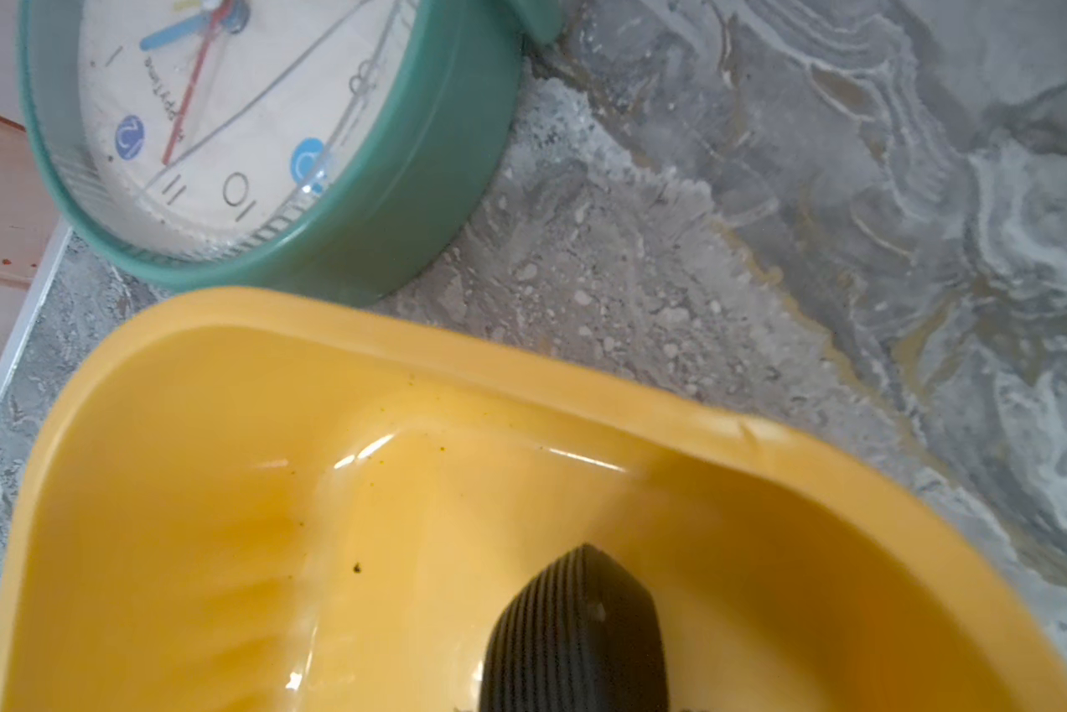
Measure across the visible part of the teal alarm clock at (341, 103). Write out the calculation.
True span: about 12.3 cm
Opposite edges: (23, 103), (515, 103)
Span in pixels = 515 - 23 = 492 px
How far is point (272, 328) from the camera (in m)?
0.088
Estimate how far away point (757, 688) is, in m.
0.123
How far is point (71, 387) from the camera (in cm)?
9.6
